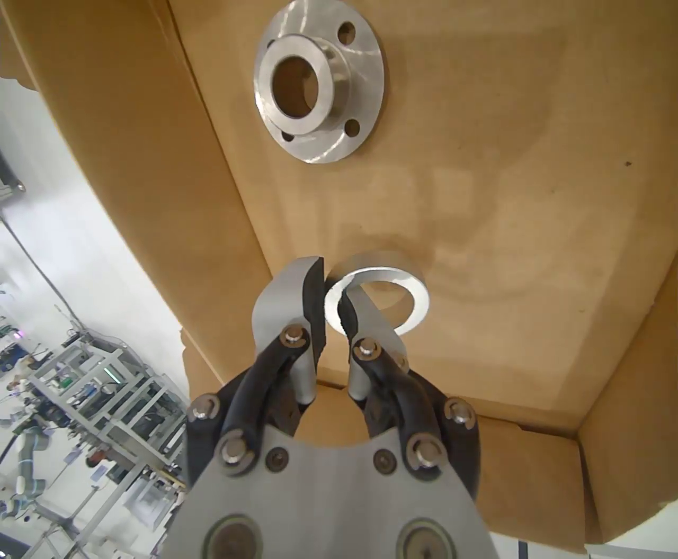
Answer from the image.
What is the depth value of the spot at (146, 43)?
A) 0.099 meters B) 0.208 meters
A)
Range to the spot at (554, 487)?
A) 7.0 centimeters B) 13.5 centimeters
B)
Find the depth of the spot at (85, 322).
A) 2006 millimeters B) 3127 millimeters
B)
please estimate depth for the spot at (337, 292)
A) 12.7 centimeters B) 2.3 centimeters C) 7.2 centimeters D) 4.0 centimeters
A)
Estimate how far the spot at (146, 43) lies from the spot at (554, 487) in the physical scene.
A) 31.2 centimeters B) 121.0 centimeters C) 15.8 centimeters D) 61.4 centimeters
A)
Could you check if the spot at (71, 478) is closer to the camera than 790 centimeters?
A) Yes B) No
A)
